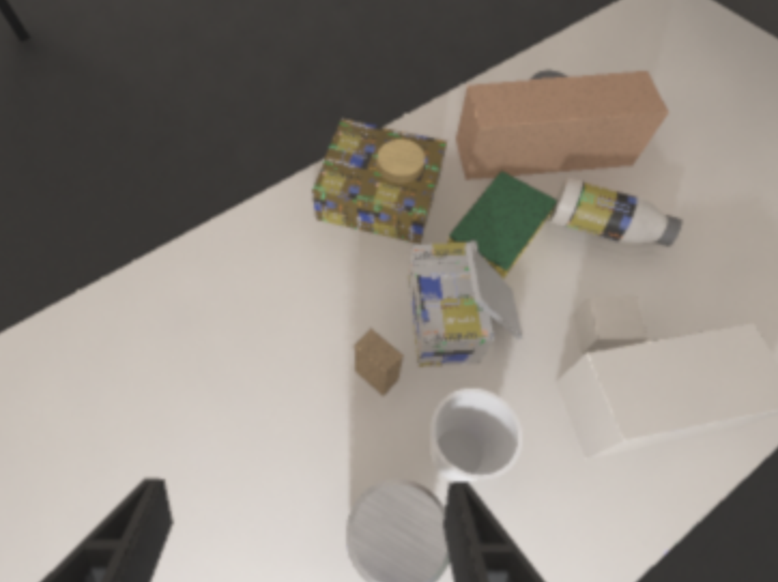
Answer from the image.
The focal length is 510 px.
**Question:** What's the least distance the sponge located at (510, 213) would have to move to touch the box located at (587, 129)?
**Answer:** 1 centimeter

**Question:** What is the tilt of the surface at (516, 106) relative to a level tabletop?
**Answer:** 0 degrees

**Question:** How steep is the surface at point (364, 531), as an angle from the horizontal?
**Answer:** 1 degree

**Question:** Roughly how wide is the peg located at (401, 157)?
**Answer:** 5 centimeters

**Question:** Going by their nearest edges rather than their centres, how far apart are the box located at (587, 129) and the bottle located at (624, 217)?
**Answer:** 3 centimeters

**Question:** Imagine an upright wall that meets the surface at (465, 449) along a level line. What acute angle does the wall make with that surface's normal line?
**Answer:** 1 degree

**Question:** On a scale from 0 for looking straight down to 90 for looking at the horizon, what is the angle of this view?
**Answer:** 29 degrees

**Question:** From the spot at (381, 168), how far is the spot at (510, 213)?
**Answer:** 14 centimeters

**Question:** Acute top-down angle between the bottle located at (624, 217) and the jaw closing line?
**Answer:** 21 degrees

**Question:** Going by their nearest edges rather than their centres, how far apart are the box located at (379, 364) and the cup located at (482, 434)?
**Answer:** 5 centimeters

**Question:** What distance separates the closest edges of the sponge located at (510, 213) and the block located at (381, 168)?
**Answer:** 3 centimeters

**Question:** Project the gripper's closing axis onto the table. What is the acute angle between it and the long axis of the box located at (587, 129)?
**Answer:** 6 degrees

